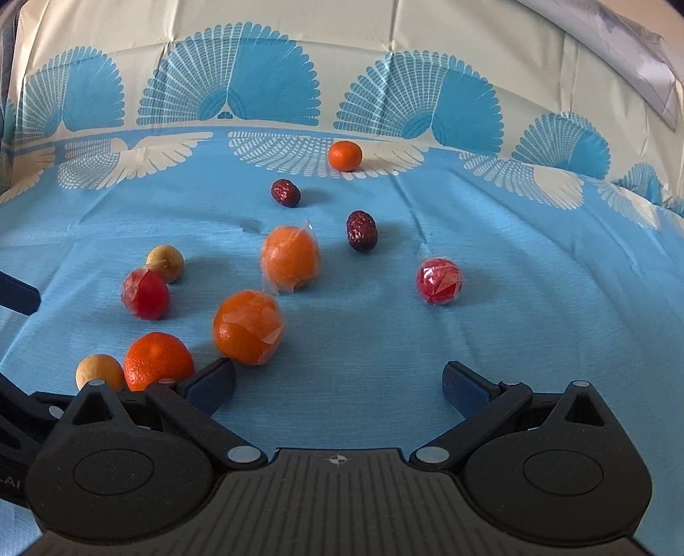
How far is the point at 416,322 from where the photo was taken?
188 mm

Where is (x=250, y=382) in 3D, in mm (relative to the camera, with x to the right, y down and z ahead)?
(-44, 47, 149)

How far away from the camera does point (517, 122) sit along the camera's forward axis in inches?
16.59

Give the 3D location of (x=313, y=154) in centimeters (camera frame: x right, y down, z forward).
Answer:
(-3.1, -16.1, 36.7)

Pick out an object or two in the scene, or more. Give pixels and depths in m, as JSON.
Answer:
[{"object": "longan", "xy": [99, 372], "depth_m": 0.119}, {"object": "blue cloth", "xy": [385, 342], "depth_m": 0.174}, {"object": "wrapped red fruit", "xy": [144, 293], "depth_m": 0.159}, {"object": "wrapped orange", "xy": [248, 327], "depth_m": 0.141}]

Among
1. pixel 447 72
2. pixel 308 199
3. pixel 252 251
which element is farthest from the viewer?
pixel 447 72

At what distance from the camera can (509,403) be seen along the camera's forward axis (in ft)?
0.249

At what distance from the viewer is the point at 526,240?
0.264m

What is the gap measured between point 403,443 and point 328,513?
0.327ft

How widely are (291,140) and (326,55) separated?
0.137 m

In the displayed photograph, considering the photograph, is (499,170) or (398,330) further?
(499,170)

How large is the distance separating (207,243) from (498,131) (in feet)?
1.538

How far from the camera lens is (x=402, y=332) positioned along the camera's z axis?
0.592ft

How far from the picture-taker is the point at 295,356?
16.3 cm

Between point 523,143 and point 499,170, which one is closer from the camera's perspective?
point 499,170

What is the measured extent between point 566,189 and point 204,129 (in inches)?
21.97

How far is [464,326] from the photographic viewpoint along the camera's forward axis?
0.187 m

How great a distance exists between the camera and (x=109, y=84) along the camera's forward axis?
0.319m
